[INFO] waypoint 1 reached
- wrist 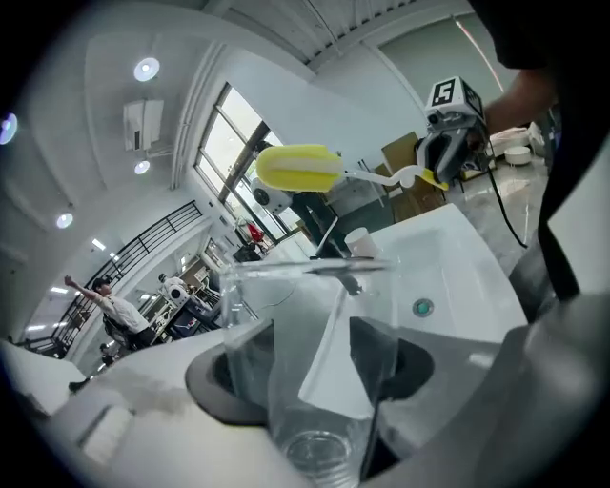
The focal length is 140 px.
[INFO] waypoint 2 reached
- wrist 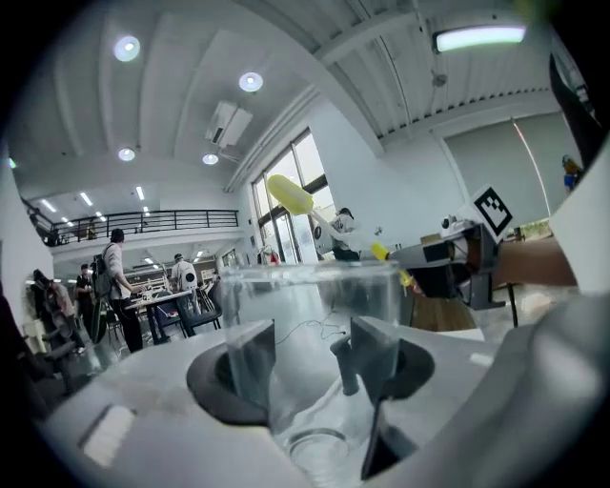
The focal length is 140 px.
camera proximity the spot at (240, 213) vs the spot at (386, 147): The spot at (386, 147)
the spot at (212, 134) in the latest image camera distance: 3.00 meters
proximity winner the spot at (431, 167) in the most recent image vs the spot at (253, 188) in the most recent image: The spot at (431, 167) in the most recent image
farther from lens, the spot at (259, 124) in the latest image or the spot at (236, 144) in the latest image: The spot at (236, 144) in the latest image
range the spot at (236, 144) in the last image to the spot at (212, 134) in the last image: 1.16 meters
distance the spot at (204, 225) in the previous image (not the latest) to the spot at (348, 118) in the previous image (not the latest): 5.66 meters
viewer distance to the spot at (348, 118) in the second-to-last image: 1.75 meters
